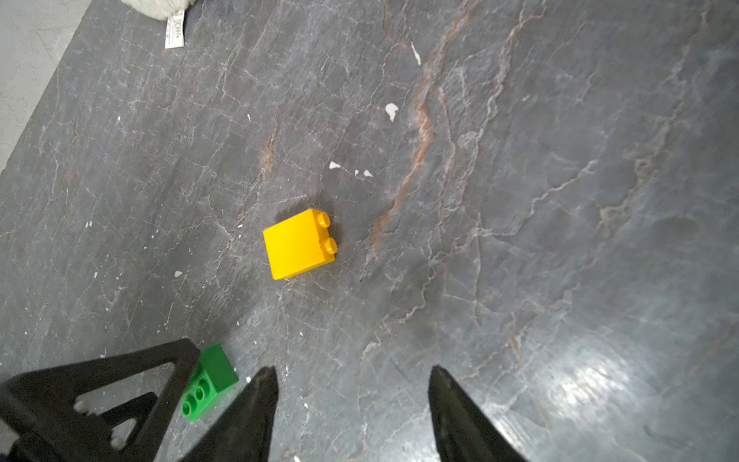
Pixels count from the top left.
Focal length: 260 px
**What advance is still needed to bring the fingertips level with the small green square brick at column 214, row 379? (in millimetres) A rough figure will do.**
52 mm.

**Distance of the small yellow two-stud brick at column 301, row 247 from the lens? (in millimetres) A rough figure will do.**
159 mm.

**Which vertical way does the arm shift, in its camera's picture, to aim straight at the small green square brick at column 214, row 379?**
Down.

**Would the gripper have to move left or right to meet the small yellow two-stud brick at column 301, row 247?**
Left.

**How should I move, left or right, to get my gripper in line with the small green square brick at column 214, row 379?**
Left.

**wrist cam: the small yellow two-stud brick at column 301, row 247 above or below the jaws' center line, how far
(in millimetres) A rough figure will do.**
Up by 9 mm.

